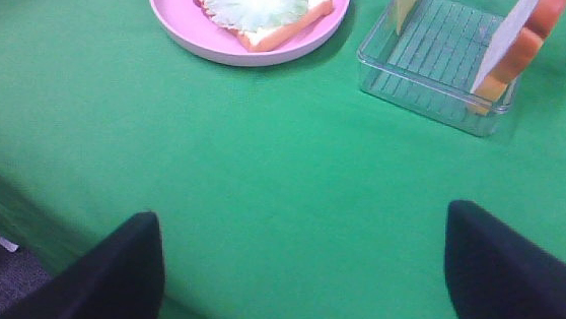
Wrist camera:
What's the remaining forward stroke to the plate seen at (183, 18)? Roughly is fine.
16 inches
What's the sideways correction so the jaws line up with the plate? Roughly is fine.
left 4 inches
